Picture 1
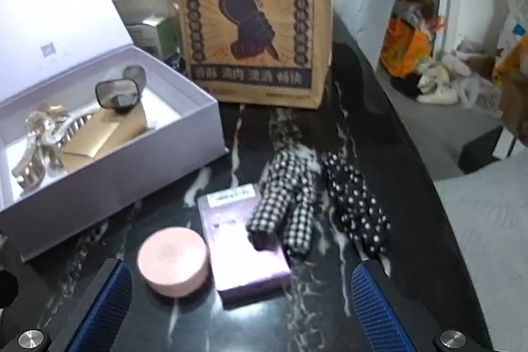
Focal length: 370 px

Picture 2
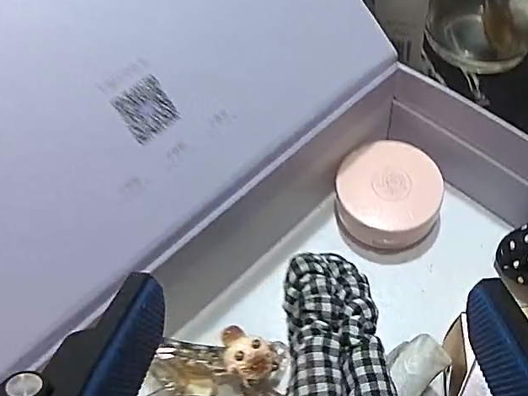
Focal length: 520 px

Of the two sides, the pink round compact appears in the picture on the right.
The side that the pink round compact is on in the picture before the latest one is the left.
